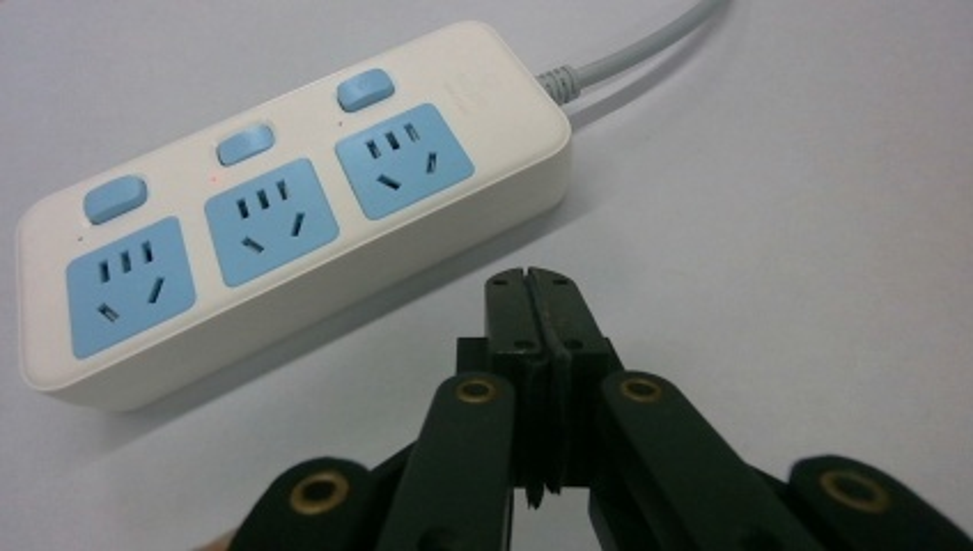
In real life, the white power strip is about 0.16 meters long.
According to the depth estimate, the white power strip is 0.14 meters from the camera.
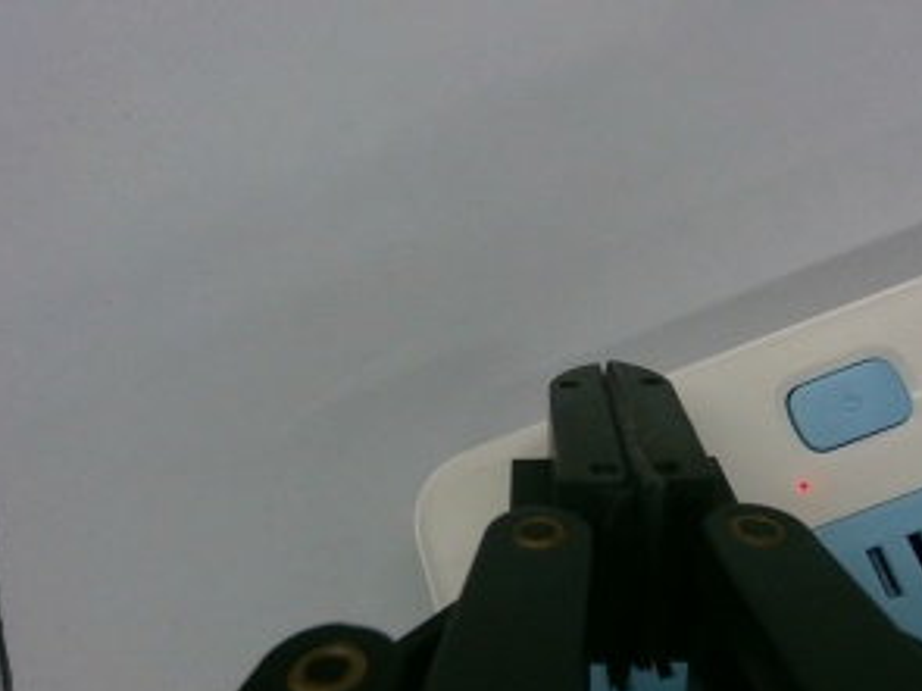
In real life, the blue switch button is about 0.02 meters long.
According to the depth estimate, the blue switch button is 0.11 meters from the camera.
